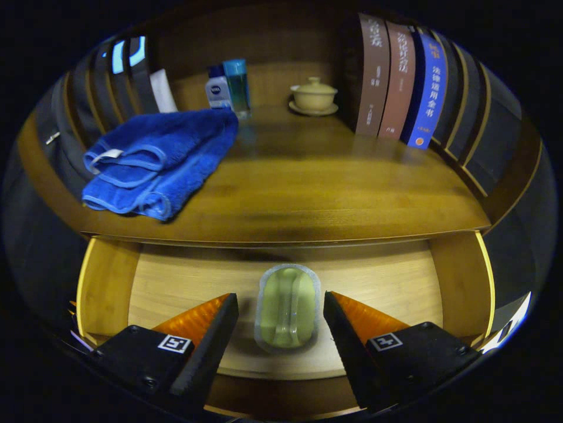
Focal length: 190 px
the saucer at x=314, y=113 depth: 281 millimeters
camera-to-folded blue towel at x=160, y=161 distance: 150 millimeters
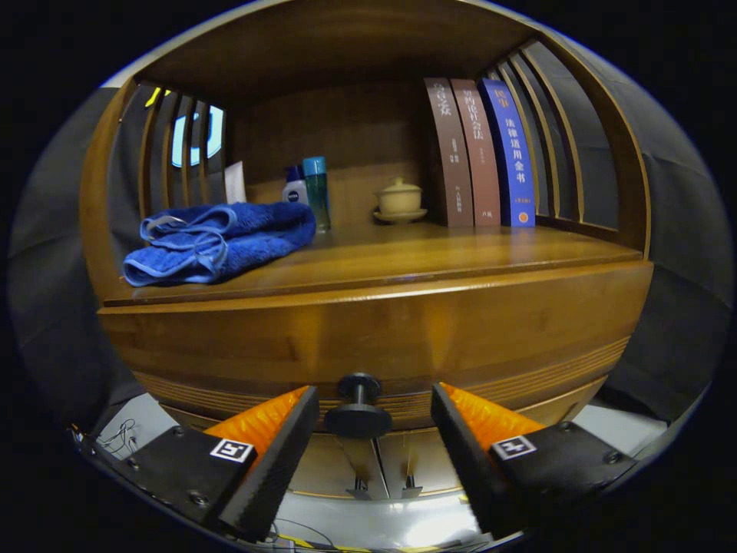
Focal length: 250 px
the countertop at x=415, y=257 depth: 167 millimeters
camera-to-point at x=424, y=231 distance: 285 millimeters
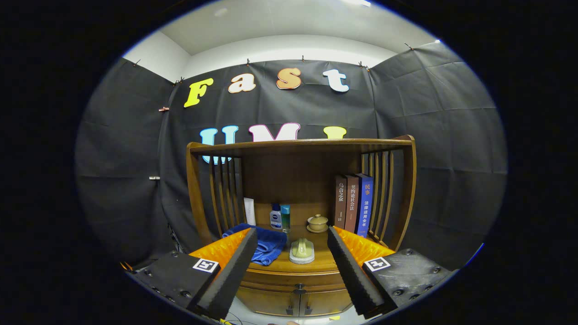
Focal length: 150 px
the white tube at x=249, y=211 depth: 582 millimeters
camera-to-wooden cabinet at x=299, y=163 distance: 644 millimeters
